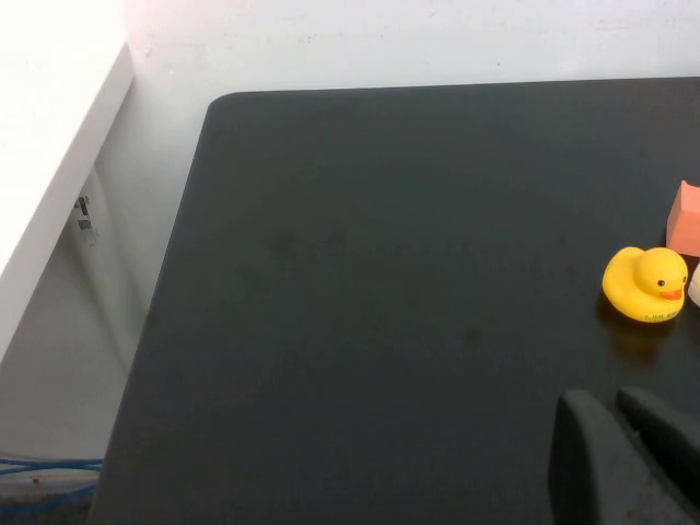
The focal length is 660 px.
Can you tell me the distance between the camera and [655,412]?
10.4cm

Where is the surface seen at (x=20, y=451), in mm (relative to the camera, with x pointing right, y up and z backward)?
(-532, -293, -1074)

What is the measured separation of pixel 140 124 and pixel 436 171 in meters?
0.34

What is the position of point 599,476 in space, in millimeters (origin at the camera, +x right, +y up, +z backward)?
(32, -27, -86)

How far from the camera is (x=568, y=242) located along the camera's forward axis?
0.50 m

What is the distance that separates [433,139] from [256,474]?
1.210ft

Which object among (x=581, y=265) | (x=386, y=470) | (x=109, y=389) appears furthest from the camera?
(x=109, y=389)

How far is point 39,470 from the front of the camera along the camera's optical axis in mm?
1116

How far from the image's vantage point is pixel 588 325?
43.1cm

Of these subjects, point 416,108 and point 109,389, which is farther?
point 109,389

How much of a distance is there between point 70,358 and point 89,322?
3.42 inches

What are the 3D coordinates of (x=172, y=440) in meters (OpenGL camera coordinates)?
(-0.099, -0.094, -0.368)

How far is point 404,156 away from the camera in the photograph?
0.59m

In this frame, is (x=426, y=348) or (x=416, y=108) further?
(x=416, y=108)

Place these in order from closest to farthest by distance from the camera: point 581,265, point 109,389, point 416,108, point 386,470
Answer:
point 386,470 → point 581,265 → point 416,108 → point 109,389

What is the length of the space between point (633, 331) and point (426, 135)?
278 mm

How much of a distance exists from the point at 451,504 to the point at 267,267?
21.6 cm

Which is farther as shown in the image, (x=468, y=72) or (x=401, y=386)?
(x=468, y=72)

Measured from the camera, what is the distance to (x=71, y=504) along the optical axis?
1192 millimetres

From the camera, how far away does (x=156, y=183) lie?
0.77 metres

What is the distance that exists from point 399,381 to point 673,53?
1.696ft

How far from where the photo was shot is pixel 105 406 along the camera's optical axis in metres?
1.01

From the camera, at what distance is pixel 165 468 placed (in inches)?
13.98
